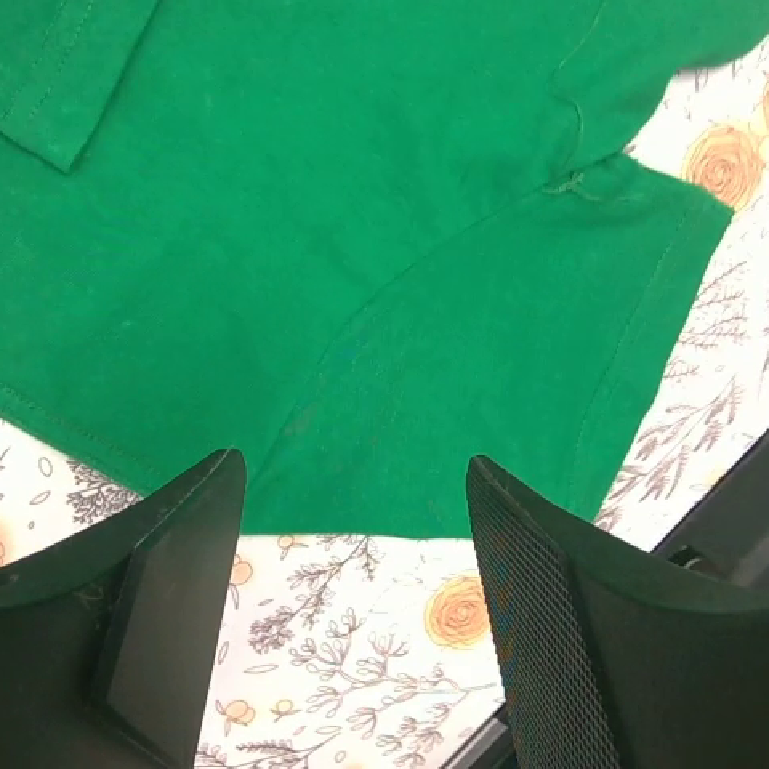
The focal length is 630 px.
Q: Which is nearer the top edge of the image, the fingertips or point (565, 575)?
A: the fingertips
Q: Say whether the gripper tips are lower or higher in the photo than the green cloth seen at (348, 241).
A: lower
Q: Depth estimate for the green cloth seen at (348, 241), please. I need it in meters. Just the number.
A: 0.224
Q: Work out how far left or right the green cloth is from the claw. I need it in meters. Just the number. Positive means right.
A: -0.002
